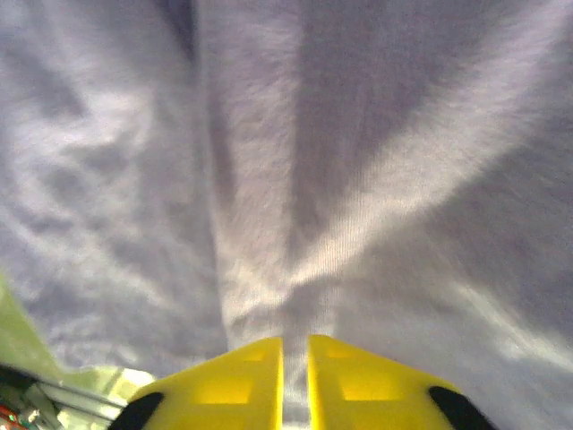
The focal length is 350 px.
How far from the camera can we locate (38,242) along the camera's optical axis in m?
0.150

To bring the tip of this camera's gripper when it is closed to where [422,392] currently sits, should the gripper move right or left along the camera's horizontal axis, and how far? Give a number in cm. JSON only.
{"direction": "right", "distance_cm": 2.2}

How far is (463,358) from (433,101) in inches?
3.23

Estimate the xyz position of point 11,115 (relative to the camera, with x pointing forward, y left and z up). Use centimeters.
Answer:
(11.1, 8.9, 3.2)

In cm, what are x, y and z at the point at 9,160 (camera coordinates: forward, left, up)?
(12.5, 10.1, 2.0)

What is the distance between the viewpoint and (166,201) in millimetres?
112

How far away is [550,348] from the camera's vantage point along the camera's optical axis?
0.096 m

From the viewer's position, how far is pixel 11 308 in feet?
0.660

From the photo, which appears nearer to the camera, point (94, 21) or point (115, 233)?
point (94, 21)

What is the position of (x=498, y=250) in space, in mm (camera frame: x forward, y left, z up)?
(84, -51, -8)

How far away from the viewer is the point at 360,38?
69 mm

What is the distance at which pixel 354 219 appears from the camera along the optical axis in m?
0.093

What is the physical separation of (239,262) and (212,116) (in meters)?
0.050

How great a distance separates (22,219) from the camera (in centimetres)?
14.4

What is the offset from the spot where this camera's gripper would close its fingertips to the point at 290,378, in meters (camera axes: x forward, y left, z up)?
(0.044, 0.001, -0.028)

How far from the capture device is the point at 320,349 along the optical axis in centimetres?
8.1

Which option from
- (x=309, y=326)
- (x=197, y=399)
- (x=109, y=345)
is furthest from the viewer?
(x=109, y=345)

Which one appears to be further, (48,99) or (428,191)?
(48,99)

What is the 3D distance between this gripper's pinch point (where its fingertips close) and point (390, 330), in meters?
0.036

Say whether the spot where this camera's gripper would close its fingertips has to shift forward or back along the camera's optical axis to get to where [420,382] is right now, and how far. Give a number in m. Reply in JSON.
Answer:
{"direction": "back", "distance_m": 0.028}

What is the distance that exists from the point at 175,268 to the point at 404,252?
8.2 centimetres

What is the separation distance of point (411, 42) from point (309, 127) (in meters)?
0.028

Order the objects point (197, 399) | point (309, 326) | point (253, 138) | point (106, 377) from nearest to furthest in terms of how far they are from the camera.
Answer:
point (197, 399)
point (253, 138)
point (309, 326)
point (106, 377)

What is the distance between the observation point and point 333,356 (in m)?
0.077

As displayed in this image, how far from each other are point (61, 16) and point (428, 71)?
0.089 m

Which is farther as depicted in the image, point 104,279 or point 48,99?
point 104,279
